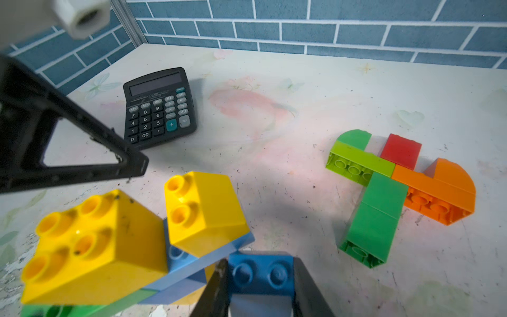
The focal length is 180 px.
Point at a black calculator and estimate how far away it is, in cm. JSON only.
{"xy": [161, 119], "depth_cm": 30.7}
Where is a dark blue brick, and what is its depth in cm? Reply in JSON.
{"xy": [264, 31], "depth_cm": 44.3}
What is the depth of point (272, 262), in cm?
8.0
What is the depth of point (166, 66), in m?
0.467
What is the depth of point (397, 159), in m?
0.194
